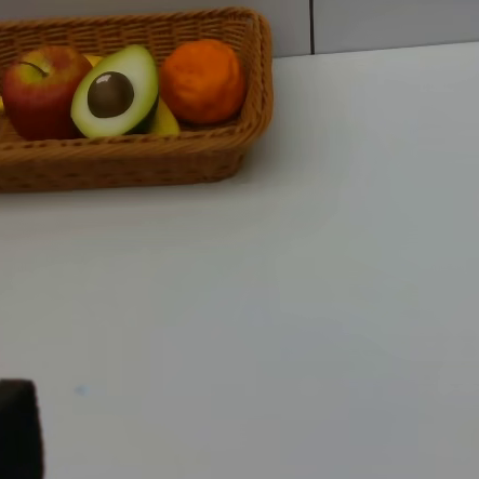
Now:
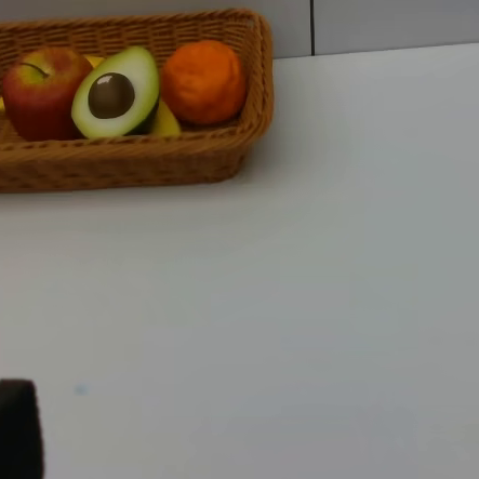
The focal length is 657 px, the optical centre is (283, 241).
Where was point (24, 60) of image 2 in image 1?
[23, 58]
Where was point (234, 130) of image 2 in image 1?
[233, 129]
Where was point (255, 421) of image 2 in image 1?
[255, 421]
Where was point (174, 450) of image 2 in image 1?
[173, 450]
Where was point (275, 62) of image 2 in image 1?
[274, 61]
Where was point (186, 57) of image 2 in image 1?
[185, 56]
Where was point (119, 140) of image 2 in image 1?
[118, 139]
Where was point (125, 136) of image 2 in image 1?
[125, 136]
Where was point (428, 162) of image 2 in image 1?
[428, 161]
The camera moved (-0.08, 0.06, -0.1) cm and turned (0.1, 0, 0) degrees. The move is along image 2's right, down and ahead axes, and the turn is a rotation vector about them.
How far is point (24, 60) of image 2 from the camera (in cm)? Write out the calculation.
In image 1: (23, 58)
Lens distortion: small
With the camera's turn undone = (23, 58) rotated by (-0.1, 0, 0) degrees = (23, 59)
Disparity in x = 23 - 24 = -1 px, too small to triangulate
Estimated depth ≈ 54.2 cm
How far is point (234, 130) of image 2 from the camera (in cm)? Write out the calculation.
In image 1: (233, 129)
Lens distortion: small
With the camera's turn undone = (233, 129) rotated by (-0.1, 0, 0) degrees = (233, 130)
Disparity in x = 233 - 234 = -1 px, too small to triangulate
Estimated depth ≈ 50.2 cm
